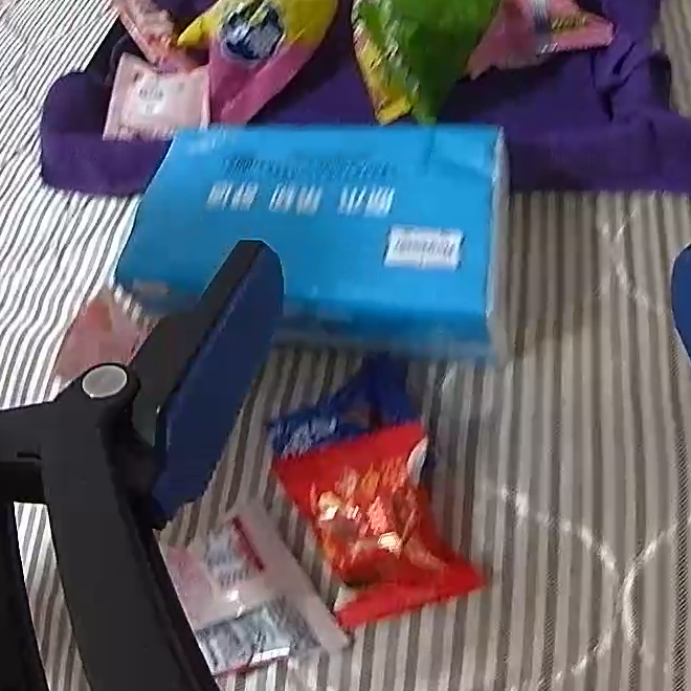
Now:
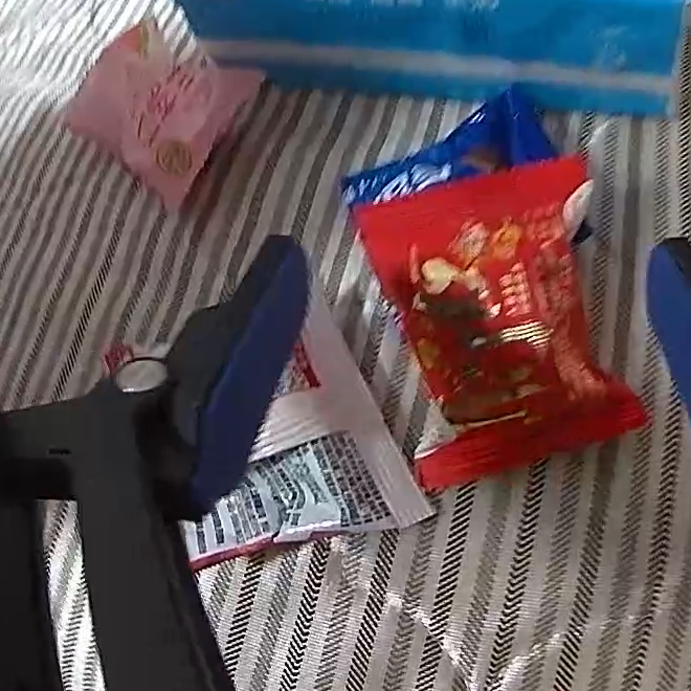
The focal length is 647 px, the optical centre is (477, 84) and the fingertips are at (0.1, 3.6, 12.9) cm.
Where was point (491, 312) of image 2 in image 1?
[363, 528]
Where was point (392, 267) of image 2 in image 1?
[300, 498]
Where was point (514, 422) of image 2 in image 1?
[392, 588]
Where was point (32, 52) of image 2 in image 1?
[13, 292]
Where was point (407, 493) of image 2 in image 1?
[331, 631]
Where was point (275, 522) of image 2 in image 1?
[249, 653]
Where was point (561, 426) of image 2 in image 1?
[425, 589]
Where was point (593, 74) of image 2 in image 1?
[437, 345]
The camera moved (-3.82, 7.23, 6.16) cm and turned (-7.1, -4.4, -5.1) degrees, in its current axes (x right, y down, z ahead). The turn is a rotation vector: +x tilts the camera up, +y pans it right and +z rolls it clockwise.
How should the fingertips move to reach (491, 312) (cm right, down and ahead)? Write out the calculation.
Match in image 1: (363, 528)
Lens distortion: too large to triangulate
Depth by eye ≈ 13.3 cm
Right of the camera ≈ 0.3 cm
Down from the camera ≈ 4.9 cm
From the fingertips = (right, down, depth) − fingertips = (0.3, 4.9, 13.3) − (0.1, 3.6, 12.9) = (0.2, 1.3, 0.4) cm
Is that point where the fingertips would close? maybe
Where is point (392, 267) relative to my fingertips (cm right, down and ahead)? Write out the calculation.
Match in image 1: (300, 498)
Lens distortion: too large to triangulate
Depth by eye ≈ 14.3 cm
Right of the camera ≈ -2.0 cm
Down from the camera ≈ 4.2 cm
From the fingertips = (right, down, depth) − fingertips = (-2.0, 4.2, 14.3) − (0.1, 3.6, 12.9) = (-2.1, 0.6, 1.4) cm
Is that point where the fingertips would close? maybe
